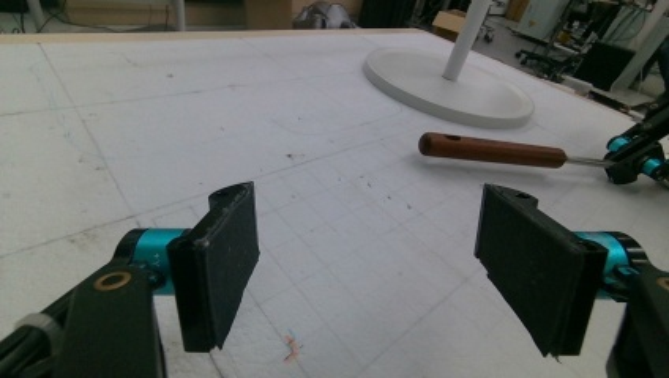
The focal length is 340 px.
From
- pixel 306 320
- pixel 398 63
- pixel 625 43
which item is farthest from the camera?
pixel 625 43

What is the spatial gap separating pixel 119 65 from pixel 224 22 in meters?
2.562

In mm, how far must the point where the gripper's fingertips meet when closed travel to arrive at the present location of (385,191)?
122

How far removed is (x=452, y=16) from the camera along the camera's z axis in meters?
2.653

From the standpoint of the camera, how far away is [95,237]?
0.529ft

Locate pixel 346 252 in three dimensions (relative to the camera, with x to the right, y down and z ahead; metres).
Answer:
(0.006, 0.034, 0.183)

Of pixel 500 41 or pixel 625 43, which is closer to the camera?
pixel 625 43

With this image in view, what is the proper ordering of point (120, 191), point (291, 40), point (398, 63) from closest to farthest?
1. point (120, 191)
2. point (398, 63)
3. point (291, 40)

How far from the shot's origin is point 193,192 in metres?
0.197

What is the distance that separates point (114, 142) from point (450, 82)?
1.150 feet

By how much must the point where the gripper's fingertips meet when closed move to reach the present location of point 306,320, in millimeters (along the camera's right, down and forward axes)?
(-22, 50, 35)

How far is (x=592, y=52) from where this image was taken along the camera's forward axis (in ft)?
9.158

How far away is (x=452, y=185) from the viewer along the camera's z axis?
0.834 feet

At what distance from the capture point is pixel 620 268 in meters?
0.071

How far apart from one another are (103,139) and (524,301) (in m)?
0.246

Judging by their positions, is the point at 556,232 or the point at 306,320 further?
the point at 306,320

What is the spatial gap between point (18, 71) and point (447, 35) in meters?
2.927

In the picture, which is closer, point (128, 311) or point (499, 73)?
point (128, 311)

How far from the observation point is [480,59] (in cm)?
58.2

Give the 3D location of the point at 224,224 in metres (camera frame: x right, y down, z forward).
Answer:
(-0.025, 0.008, 0.078)

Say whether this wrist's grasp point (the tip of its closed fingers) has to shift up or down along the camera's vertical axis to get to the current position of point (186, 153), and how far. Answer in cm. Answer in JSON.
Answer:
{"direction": "up", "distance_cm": 3.1}

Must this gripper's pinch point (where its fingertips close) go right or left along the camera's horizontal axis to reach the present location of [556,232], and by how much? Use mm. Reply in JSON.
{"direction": "right", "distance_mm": 38}

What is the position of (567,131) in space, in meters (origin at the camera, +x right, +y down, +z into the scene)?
(0.266, -0.066, 0.389)

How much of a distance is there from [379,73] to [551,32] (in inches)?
170.78

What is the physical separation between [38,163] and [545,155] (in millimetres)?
347

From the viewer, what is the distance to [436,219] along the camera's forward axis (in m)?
0.219

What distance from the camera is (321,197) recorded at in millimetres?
214
